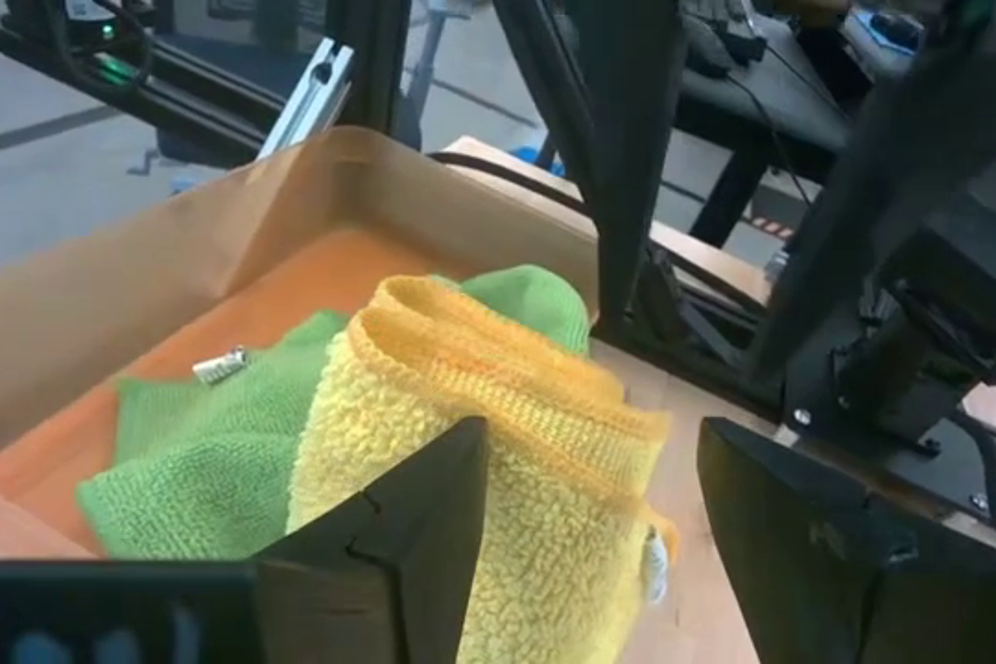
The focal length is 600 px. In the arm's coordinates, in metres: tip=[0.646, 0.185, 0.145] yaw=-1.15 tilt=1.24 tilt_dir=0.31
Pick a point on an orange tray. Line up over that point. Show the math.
Orange tray: pixel (83, 421)
Where the gripper would land: (582, 455)
Offset right in the picture ≈ -0.157 m
Offset up in the picture ≈ 0.090 m
Picture right, in the arm's axes = (cos(yaw), sin(yaw)) = (cos(-1.15), sin(-1.15)) = (0.408, -0.913)
Picture up, in the arm's axes = (-sin(yaw), cos(yaw)) = (0.913, 0.408)
Move = offset right × picture right + offset up × picture up = -0.157 × (0.408, -0.913) + 0.090 × (0.913, 0.408) = (0.018, 0.180) m
New position = tip + move = (0.646, 0.185) + (0.018, 0.180) = (0.664, 0.365) m
Length of the move = √(0.018² + 0.180²) = 0.181 m
Lined up before moving (within 0.02 m)? 0.181 ≥ 0.02, so no
